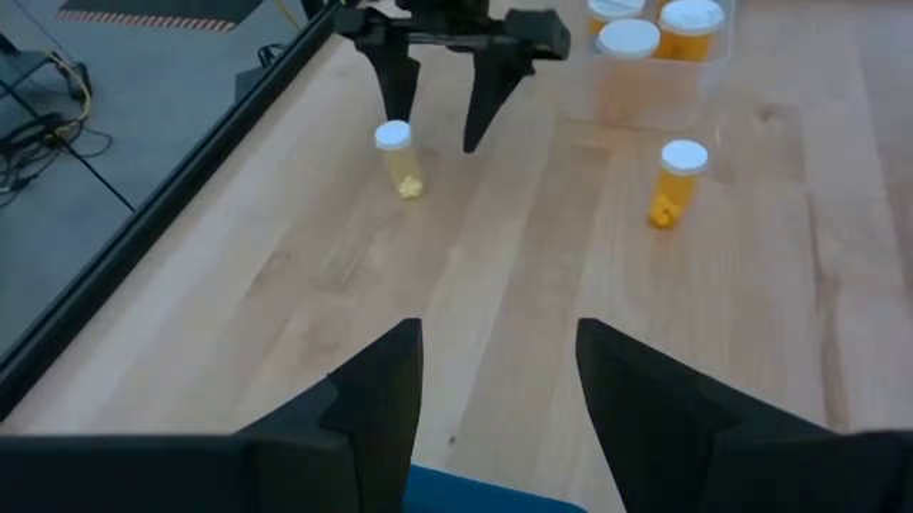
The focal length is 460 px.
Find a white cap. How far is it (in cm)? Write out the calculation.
Pixel: (629, 36)
Endpoints: (597, 39), (658, 39)
Apparent size = 658 - 597 = 61 px
Actual size: about 4.4 cm
Distance = focal length * actual size / apparent size = 460 * 4.4 / 61 = 33.2 cm
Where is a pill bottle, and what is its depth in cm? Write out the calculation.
Pixel: (394, 133)
Endpoints: (388, 121), (412, 198)
Apparent size = sqrt((412 - 388)^2 + (198 - 121)^2) = 81 px
Actual size: about 6.4 cm
Distance = focal length * actual size / apparent size = 460 * 6.4 / 81 = 36.3 cm
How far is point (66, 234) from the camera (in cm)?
173.6
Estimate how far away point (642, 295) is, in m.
0.297
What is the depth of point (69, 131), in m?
2.114
